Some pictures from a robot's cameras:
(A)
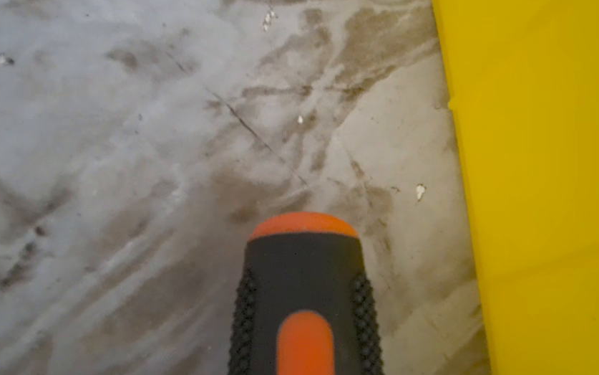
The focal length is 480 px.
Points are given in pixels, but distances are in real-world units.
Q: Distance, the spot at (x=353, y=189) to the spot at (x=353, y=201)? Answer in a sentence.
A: A straight line from the spot at (x=353, y=189) to the spot at (x=353, y=201) would be 3 millimeters long.
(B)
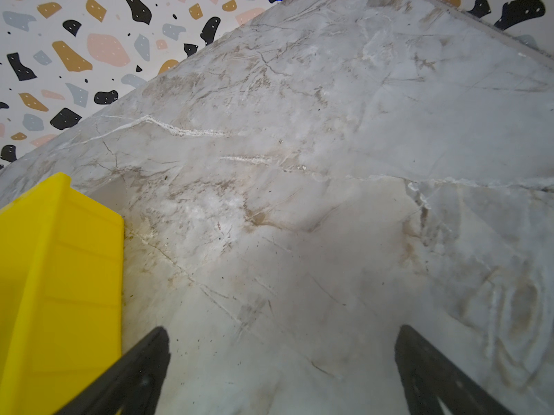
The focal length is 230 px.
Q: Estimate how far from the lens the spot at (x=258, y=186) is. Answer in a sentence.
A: From the look of it, the spot at (x=258, y=186) is 232 millimeters from the camera.
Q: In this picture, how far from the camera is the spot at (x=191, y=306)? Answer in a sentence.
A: The estimated depth of the spot at (x=191, y=306) from the camera is 200 millimeters.
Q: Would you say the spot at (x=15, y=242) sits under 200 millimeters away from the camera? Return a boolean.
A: False
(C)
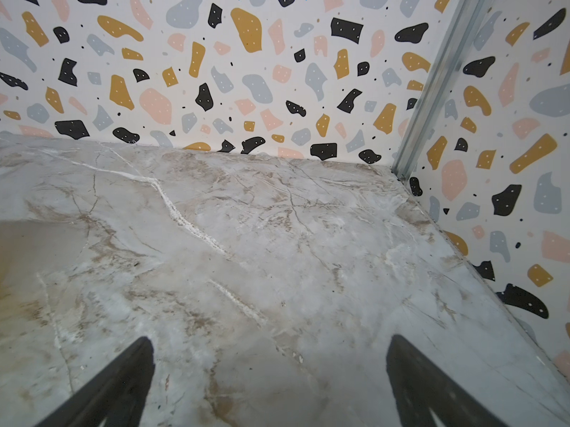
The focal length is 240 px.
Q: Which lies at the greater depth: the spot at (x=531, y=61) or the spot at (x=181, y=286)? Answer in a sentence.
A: Of the spot at (x=531, y=61) and the spot at (x=181, y=286), the camera is farther from the spot at (x=531, y=61).
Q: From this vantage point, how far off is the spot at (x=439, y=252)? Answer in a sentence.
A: The spot at (x=439, y=252) sits 307 millimeters from the camera.
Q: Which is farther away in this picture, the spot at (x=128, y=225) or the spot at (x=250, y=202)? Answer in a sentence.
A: Measured from the camera, the farther of the spot at (x=128, y=225) and the spot at (x=250, y=202) is the spot at (x=250, y=202).
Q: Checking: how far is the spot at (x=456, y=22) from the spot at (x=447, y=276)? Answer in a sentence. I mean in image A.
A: The Euclidean distance from the spot at (x=456, y=22) to the spot at (x=447, y=276) measures 65 millimeters.
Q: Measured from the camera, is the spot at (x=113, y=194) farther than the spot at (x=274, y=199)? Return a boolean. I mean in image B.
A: True
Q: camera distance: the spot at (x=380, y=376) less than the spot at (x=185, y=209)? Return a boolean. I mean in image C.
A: True
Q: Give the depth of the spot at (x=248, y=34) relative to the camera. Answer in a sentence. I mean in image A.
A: From the lens, the spot at (x=248, y=34) is about 134 millimeters away.
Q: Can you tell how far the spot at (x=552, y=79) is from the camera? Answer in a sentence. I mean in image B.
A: The spot at (x=552, y=79) has a depth from the camera of 176 millimeters.
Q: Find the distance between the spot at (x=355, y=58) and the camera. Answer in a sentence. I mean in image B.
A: The camera depth at the spot at (x=355, y=58) is 267 millimeters.
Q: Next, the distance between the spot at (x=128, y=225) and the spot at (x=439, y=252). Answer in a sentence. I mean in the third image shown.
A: The direct distance between the spot at (x=128, y=225) and the spot at (x=439, y=252) works out to 374 millimeters.
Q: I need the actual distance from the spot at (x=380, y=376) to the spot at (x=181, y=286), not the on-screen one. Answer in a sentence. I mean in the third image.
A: As the crow flies, the spot at (x=380, y=376) to the spot at (x=181, y=286) is 180 millimeters.
